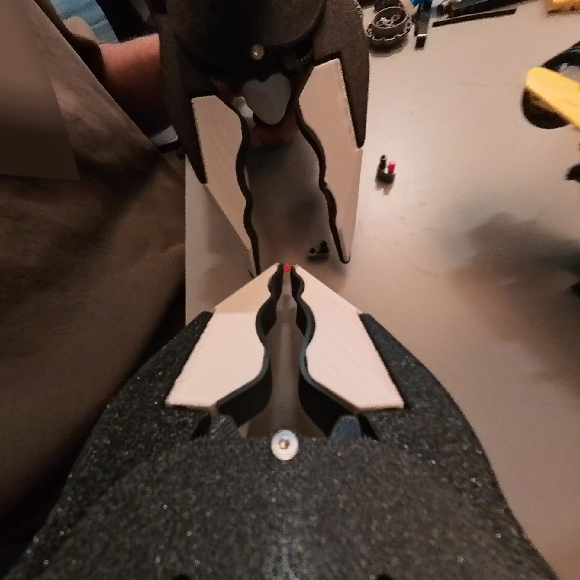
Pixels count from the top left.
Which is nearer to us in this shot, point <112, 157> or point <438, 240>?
Point <438, 240>.
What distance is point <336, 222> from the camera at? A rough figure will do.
~6 in.
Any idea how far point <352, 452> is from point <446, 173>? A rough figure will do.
~8 in.
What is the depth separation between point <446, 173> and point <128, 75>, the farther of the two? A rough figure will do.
~3 in.
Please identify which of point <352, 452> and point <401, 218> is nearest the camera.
Point <352, 452>.
